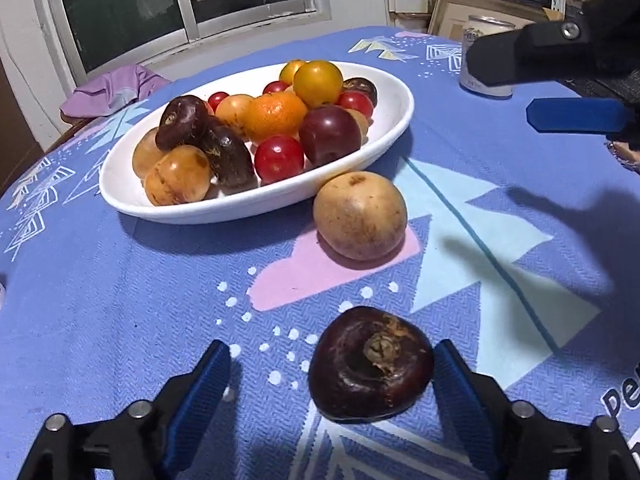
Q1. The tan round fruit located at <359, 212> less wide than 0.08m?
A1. yes

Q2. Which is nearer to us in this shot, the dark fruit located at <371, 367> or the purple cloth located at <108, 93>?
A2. the dark fruit

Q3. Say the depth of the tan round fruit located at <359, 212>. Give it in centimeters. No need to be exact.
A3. 14cm

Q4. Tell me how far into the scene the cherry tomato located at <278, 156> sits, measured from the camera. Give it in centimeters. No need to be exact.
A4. 17cm

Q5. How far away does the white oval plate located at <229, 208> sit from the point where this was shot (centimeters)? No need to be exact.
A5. 15cm

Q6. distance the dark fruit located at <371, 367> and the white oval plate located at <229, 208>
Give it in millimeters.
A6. 99mm

